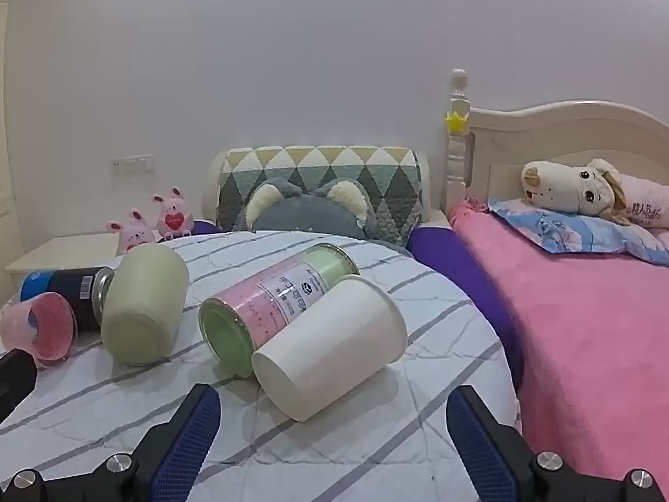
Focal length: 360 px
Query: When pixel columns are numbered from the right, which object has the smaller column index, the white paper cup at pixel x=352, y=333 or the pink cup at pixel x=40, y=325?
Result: the white paper cup
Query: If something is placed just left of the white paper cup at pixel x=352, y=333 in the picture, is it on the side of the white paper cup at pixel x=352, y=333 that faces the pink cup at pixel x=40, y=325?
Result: yes
